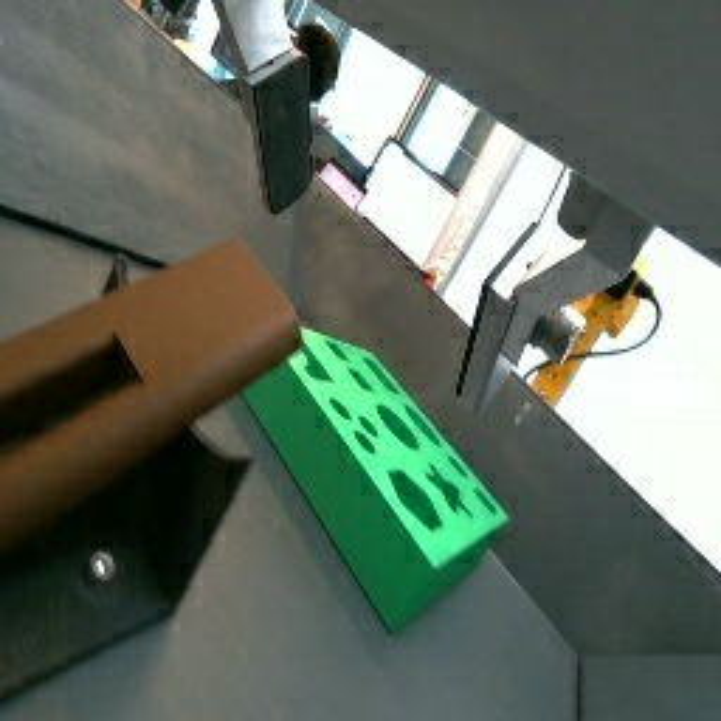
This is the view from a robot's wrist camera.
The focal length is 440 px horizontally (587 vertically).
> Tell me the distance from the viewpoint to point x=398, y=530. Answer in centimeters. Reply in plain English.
Point x=398, y=530 is at a depth of 30.4 cm.
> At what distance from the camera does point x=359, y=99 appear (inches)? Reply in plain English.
The camera sees point x=359, y=99 at a depth of 146.0 in.
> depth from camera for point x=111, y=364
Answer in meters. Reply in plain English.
Seen from the camera, point x=111, y=364 lies at a depth of 0.194 m.
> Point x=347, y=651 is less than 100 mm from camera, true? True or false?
False
